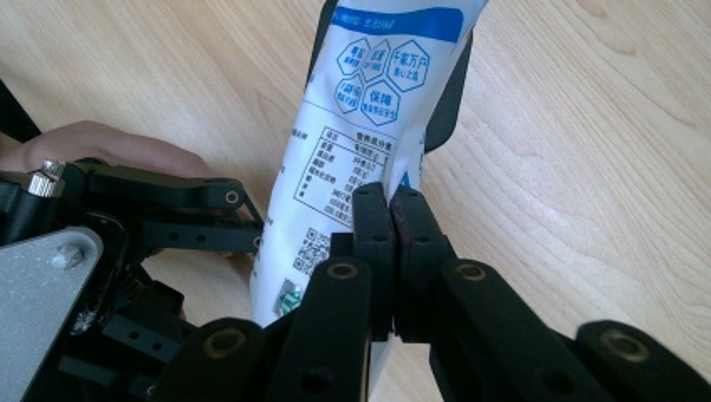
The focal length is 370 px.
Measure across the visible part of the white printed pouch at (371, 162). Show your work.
Physical size ≈ 5.0 cm
Edge pixels: (293, 133), (420, 180)
Size in the image = √((420 - 293)² + (180 - 133)²) = 135 px
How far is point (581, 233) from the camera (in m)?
0.248
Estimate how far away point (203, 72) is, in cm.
25.4
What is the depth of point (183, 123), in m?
0.254
